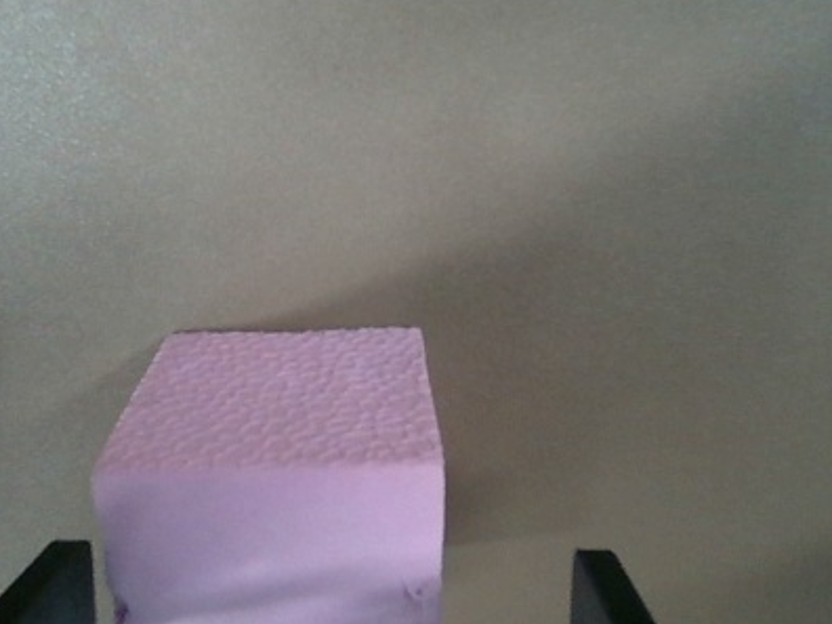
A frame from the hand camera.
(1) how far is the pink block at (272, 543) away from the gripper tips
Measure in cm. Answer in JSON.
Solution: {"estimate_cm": 3}
